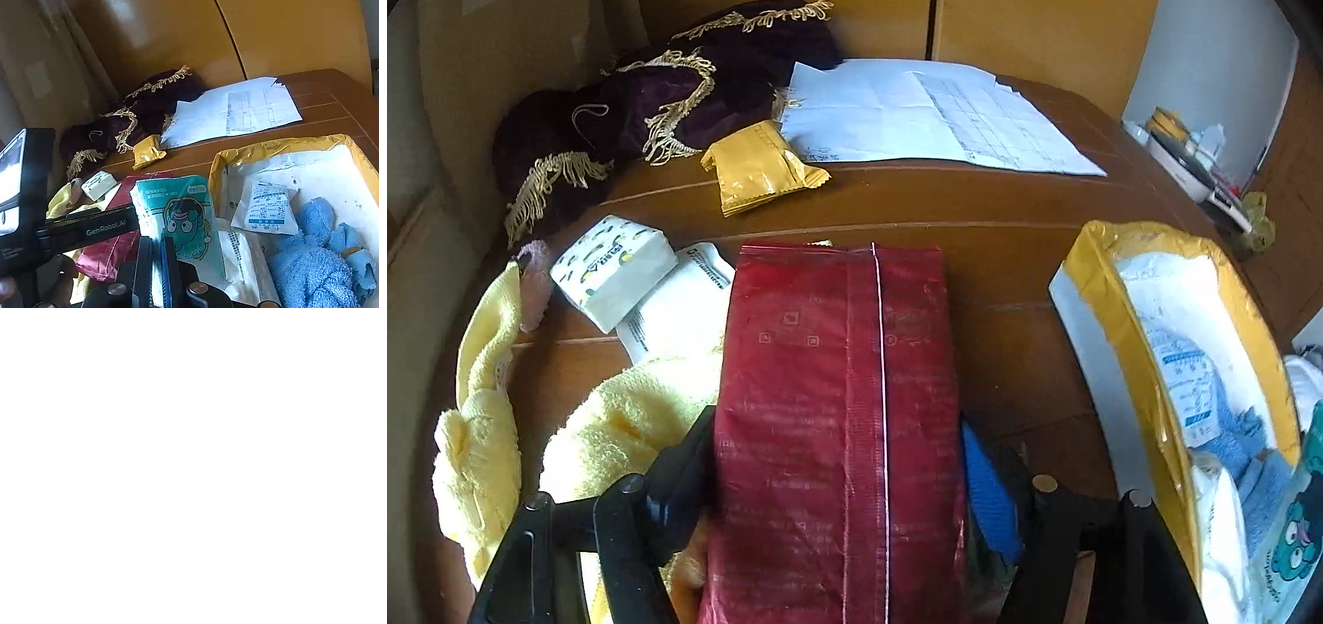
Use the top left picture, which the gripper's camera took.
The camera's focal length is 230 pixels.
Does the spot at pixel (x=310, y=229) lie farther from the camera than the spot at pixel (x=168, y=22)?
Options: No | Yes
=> No
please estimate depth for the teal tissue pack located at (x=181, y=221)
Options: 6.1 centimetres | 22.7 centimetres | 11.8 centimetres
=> 11.8 centimetres
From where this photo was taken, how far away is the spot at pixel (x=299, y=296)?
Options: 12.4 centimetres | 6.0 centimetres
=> 12.4 centimetres
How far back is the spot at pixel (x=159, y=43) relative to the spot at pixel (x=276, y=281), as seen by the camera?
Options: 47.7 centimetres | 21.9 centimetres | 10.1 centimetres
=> 47.7 centimetres
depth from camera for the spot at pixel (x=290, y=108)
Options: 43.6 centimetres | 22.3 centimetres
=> 43.6 centimetres
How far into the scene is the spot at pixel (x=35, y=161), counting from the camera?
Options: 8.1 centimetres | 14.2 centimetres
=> 14.2 centimetres
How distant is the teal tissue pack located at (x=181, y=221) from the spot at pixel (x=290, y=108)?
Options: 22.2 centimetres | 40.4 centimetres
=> 40.4 centimetres
